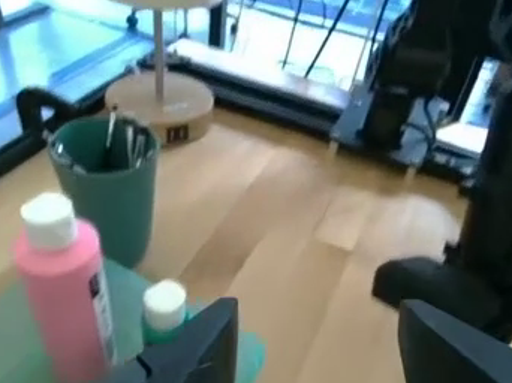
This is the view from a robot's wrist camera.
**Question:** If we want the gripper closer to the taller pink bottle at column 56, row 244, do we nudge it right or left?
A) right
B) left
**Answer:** B

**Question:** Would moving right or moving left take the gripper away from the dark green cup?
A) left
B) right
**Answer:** B

